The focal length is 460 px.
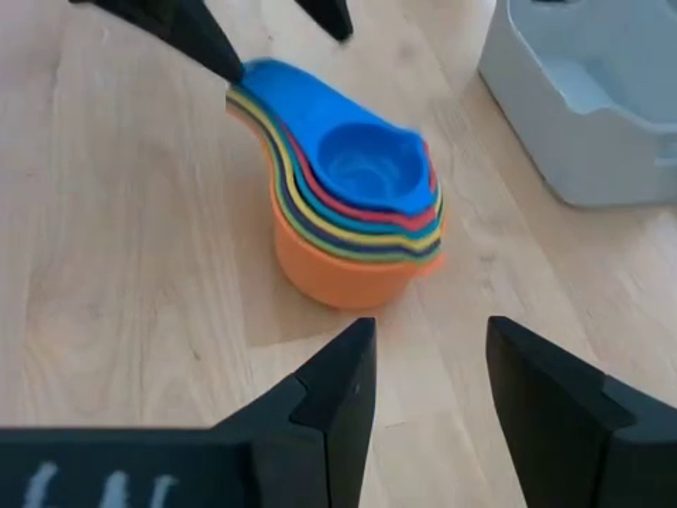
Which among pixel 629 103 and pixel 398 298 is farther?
pixel 629 103

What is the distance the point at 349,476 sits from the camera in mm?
73

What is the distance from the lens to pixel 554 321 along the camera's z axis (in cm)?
25.5

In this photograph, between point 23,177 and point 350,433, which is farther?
point 23,177

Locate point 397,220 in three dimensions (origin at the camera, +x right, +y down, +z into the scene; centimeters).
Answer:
(2.5, -1.4, 19.1)

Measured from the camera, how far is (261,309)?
234 mm

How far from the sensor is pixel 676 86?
333 millimetres

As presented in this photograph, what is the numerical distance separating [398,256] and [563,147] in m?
0.17

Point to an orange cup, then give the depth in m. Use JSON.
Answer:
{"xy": [342, 268], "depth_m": 0.201}

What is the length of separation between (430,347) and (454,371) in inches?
0.68

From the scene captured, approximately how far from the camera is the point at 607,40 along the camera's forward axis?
0.39 metres

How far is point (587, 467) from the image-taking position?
0.194 ft

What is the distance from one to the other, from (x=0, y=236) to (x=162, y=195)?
0.07 meters

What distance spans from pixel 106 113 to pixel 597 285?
324mm

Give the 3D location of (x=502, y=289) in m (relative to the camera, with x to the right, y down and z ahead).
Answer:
(0.098, 0.021, 0.263)

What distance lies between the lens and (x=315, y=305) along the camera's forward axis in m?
0.24

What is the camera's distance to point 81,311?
22.1 cm

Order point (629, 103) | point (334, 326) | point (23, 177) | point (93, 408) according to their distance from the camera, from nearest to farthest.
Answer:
point (93, 408) → point (334, 326) → point (23, 177) → point (629, 103)
